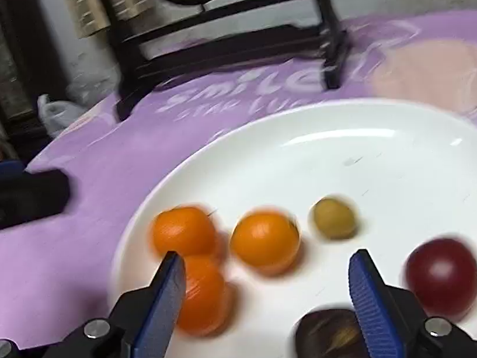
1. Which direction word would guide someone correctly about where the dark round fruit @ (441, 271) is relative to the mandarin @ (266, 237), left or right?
right
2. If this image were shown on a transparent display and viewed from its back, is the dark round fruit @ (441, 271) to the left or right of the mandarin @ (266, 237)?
left
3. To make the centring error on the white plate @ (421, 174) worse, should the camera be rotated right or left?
left
